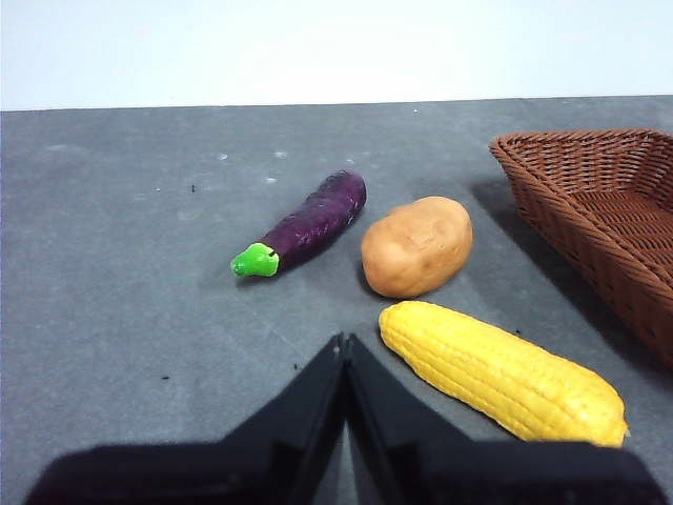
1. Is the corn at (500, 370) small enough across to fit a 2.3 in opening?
Yep.
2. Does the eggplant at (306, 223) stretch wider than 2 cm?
Yep.
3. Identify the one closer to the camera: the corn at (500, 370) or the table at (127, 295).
corn
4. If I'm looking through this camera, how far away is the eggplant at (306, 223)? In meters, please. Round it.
0.36
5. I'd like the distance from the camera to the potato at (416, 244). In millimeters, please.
311
